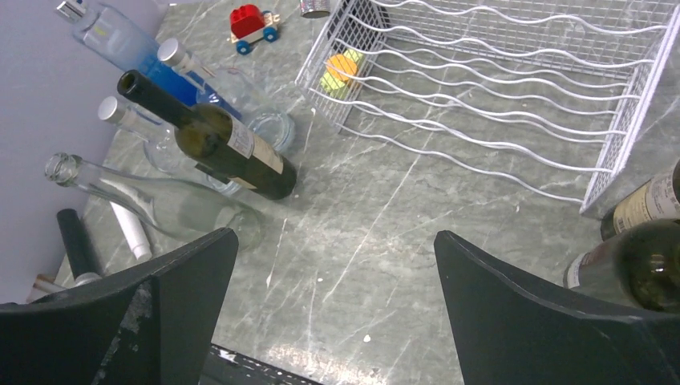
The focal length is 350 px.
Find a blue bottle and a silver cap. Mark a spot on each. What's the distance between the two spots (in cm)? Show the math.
Blue bottle: at (107, 32), depth: about 43.4 cm
Silver cap: at (171, 50), depth: about 41.5 cm
Gap in the image plane: about 9.6 cm
Depth gap = 43.4 - 41.5 = 1.9 cm
Straight-line distance = sqrt(gap in the image plane^2 + depth gap^2) = sqrt(9.6^2 + 1.9^2) = 9.8 cm
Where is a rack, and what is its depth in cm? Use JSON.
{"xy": [579, 51], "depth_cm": 48.9}
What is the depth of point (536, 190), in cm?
44.9
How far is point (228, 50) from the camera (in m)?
0.750
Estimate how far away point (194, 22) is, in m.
0.822
